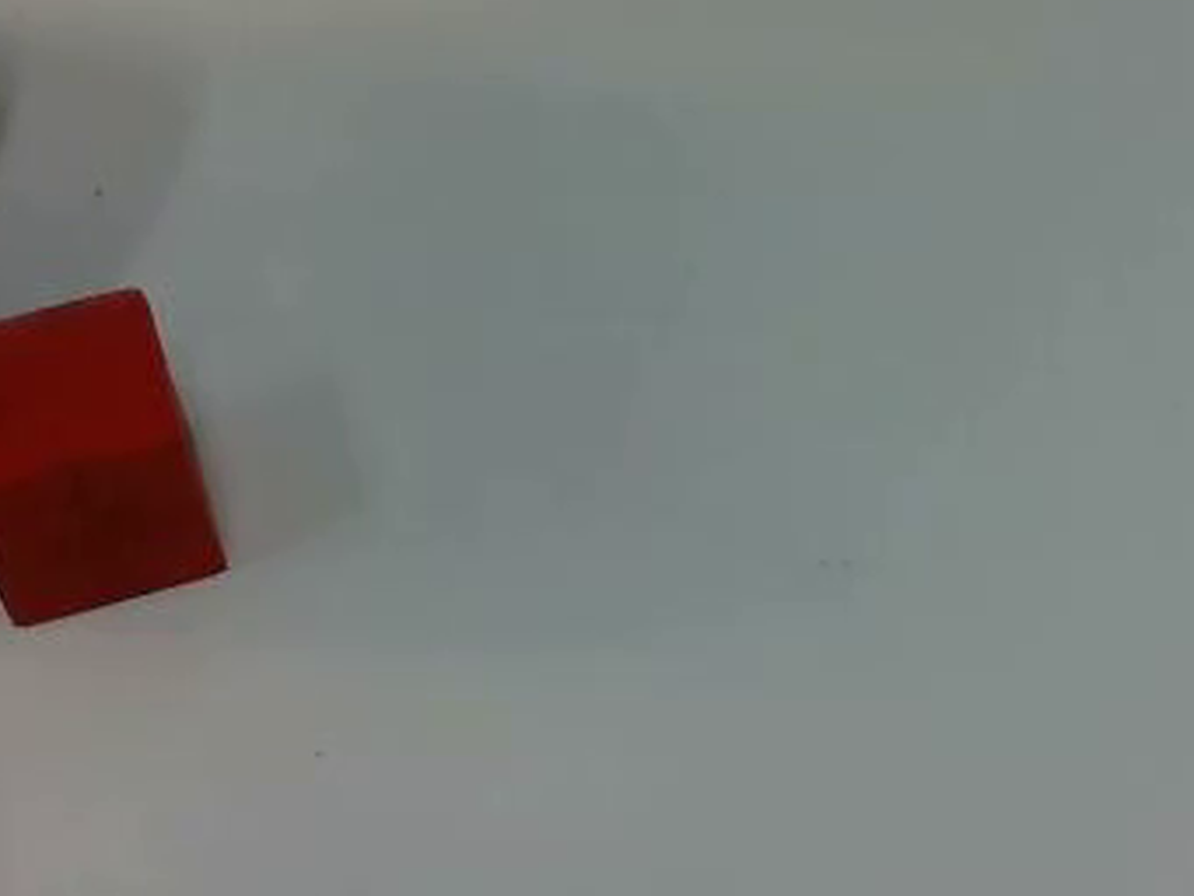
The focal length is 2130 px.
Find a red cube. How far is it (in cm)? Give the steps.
Position in the image: (82, 495)
Opposite edges: (32, 315), (111, 598)
Span in the image = √((111 - 32)² + (598 - 315)²) = 294 px
True span ≈ 6.6 cm
Distance = focal length · true span / span in the image = 2130 · 6.6 / 294 = 47.8 cm
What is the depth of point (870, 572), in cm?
49.3
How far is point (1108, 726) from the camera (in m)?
0.47
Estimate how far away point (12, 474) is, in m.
0.45
